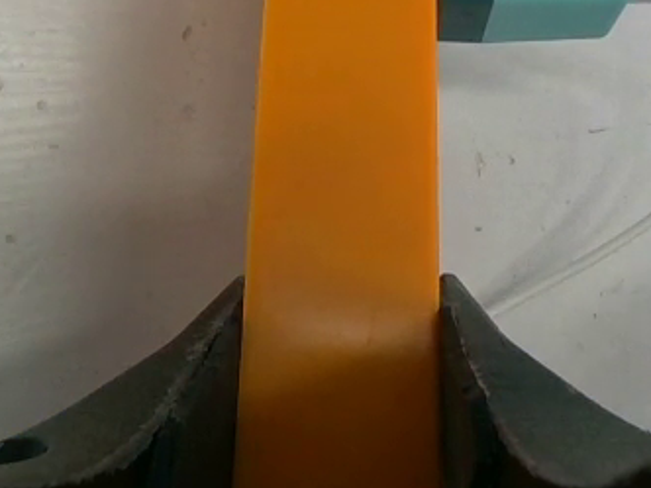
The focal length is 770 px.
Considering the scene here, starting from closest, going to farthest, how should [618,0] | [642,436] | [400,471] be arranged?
[642,436] < [400,471] < [618,0]

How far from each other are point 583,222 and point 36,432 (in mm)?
218

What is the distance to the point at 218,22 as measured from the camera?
0.184 meters

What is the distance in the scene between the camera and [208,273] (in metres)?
0.185

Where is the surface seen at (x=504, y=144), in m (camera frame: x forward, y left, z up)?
(0.242, -0.058, 0.032)

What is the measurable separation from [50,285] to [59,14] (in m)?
0.057

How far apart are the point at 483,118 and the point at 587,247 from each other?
0.067 m

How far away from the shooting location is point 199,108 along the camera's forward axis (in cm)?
18.2

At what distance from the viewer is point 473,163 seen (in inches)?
9.19

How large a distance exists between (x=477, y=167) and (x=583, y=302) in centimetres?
6.9

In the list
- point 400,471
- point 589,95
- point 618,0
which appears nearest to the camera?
point 400,471

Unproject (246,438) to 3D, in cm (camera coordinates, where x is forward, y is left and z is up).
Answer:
(11.7, 1.1, -2.8)

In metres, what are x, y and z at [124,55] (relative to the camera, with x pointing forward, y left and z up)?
(0.172, 0.045, 0.042)

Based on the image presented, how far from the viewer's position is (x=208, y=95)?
183 mm

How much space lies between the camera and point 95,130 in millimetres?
169

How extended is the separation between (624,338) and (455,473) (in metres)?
0.199

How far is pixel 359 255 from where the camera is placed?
124 mm

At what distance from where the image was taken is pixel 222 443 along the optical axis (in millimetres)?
107

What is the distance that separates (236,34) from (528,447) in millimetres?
142

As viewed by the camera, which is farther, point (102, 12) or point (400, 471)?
point (102, 12)

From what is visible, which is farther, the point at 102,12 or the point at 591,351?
the point at 591,351

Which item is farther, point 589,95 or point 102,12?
point 589,95

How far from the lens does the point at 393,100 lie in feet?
0.426
